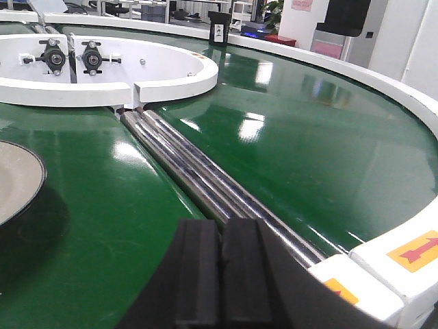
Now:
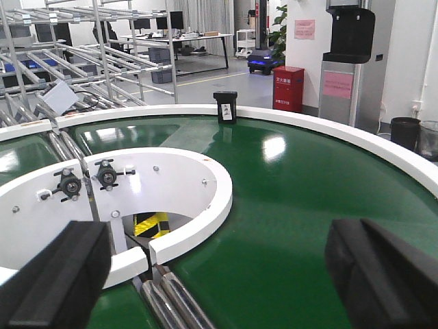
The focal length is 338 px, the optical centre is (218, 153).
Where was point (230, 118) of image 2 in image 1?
[221, 40]
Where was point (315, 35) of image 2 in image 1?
[311, 8]
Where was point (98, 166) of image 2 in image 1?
[84, 46]
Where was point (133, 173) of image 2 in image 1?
[119, 62]
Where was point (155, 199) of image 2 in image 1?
hidden
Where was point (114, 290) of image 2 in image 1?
[95, 111]
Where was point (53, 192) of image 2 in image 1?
[36, 58]
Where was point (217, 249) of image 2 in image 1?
[198, 106]
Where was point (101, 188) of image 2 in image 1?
[85, 71]
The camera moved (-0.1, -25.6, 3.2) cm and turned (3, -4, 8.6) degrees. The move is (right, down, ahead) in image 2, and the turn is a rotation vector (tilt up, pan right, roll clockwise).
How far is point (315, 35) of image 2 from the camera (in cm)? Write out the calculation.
Same point in image 1: (311, 8)
Lens distortion: small
Corrected for the turn = (311, 8) rotated by (-3, 4, -8.6) degrees = (313, 12)
Shift in y = 12 - 35 = -23 px
Pixels from centre = 12 - 153 = -141 px
Depth = (focal length * move down - pixels from centre * move ahead) / shift = (338 * (-25.6) - (-141) * 3.2) / (-23) = (-8652.8 - (-451.2)) / (-23) = -8201.6 / (-23) = 356.6 cm
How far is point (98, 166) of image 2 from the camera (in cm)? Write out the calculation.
Same point in image 1: (84, 46)
Lens distortion: small
Corrected for the turn = (84, 46) rotated by (-3, 4, -8.6) degrees = (100, 86)
Shift in y = 86 - 166 = -80 px
Pixels from centre = 86 - 153 = -67 px
Depth = (focal length * move down - pixels from centre * move ahead) / shift = (338 * (-25.6) - (-67) * 3.2) / (-80) = (-8652.8 - (-214.4)) / (-80) = -8438.4 / (-80) = 105.5 cm
